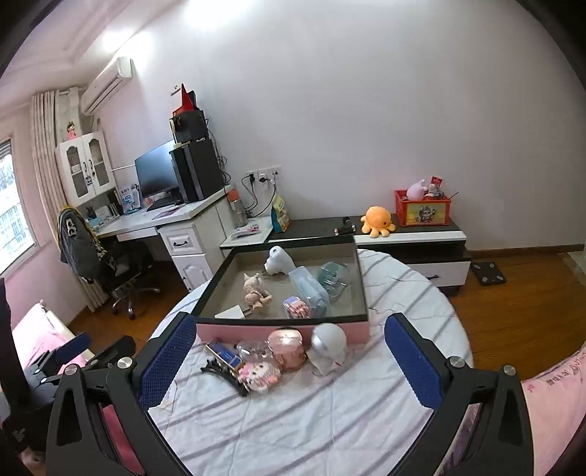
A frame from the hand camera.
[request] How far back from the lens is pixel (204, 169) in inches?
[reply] 50.2
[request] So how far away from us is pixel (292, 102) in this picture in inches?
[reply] 46.3
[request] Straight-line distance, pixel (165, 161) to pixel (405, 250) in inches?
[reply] 66.5
